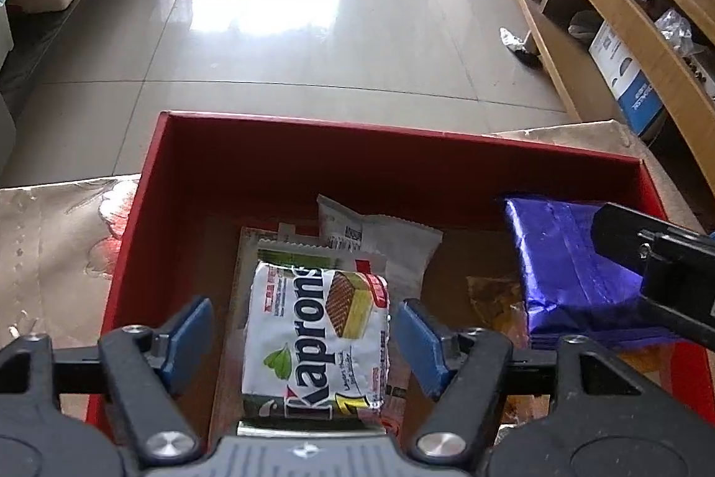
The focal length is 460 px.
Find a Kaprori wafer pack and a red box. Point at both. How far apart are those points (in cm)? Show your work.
Kaprori wafer pack: pixel (316, 330), depth: about 18.2 cm
Red box: pixel (215, 175), depth: about 24.2 cm
Difference in the image plane: about 8.3 cm
Depth difference = 24.2 - 18.2 = 6.0 cm
Straight-line distance = sqrt(difference in the image plane^2 + depth difference^2) = sqrt(8.3^2 + 6.0^2) = 10.2 cm
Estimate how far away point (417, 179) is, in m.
0.24
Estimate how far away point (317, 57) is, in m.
0.82
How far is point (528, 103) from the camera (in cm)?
79.3
